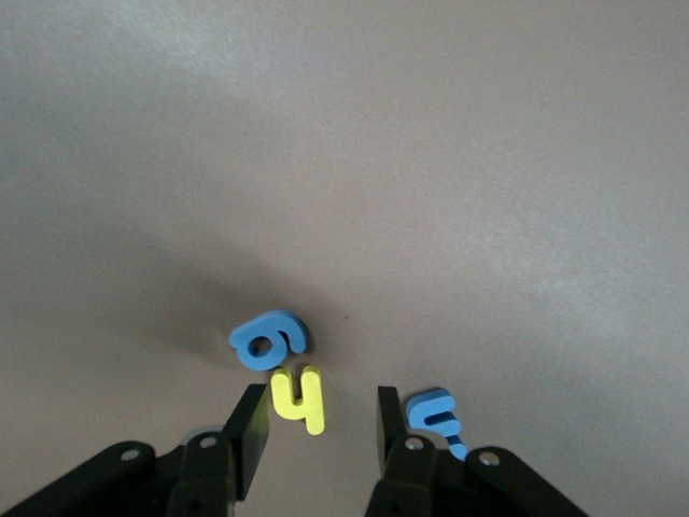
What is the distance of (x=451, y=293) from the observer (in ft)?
0.656

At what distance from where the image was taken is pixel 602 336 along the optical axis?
20.7 centimetres

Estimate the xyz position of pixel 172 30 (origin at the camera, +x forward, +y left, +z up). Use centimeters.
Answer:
(17.5, 7.4, 9.8)

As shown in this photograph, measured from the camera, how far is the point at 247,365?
19.5cm

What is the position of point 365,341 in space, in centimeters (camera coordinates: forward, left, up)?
(20.3, -0.9, -3.8)

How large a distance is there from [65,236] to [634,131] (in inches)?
10.41

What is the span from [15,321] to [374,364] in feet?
0.561

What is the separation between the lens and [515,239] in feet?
0.644

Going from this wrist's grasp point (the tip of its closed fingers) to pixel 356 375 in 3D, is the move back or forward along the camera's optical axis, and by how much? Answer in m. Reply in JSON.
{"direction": "forward", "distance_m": 0.042}

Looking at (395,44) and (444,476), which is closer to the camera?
(444,476)

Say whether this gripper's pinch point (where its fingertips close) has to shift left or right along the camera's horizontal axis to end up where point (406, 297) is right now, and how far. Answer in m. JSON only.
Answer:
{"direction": "right", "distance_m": 0.038}

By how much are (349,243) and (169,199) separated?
8.4cm

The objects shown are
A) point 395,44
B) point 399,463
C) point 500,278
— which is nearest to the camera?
point 399,463

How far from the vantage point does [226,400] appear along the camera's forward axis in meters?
0.206

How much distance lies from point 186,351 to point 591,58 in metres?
0.229

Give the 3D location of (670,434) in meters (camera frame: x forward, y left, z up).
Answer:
(0.219, -0.170, -0.091)

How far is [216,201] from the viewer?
188 mm

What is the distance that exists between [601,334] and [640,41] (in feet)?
0.444

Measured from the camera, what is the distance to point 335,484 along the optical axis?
0.216 metres

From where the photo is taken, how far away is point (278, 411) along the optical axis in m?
0.200

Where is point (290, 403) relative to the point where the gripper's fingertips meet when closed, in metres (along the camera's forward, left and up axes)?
(0.035, 0.017, -0.005)

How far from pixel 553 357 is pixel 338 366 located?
10.8 cm

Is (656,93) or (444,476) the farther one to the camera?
(656,93)

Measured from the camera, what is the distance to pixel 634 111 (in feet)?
0.616

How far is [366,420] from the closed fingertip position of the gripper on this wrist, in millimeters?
53

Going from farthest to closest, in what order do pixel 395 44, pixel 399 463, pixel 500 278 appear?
1. pixel 500 278
2. pixel 395 44
3. pixel 399 463

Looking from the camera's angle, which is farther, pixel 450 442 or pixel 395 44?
pixel 450 442
